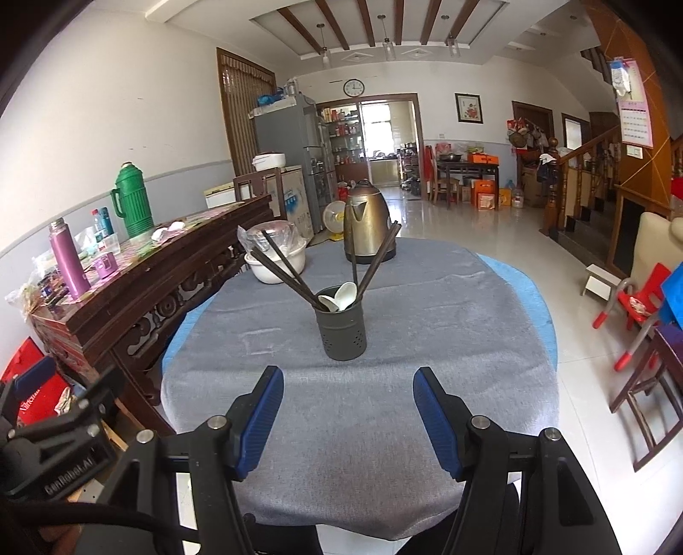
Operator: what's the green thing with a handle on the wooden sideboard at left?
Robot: It looks like a green thermos jug.
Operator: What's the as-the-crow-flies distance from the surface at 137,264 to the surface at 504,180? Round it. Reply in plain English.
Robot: Roughly 536 centimetres in a straight line.
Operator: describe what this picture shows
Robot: Two gripper arms with blue pads face a cloth-covered table holding a kettle, a utensil cup and a white bowl, in a home with a wooden sideboard, a fridge and stairs.
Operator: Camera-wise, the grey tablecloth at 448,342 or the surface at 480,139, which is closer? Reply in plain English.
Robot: The grey tablecloth at 448,342 is closest.
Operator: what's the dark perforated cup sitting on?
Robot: a table with a grey cloth
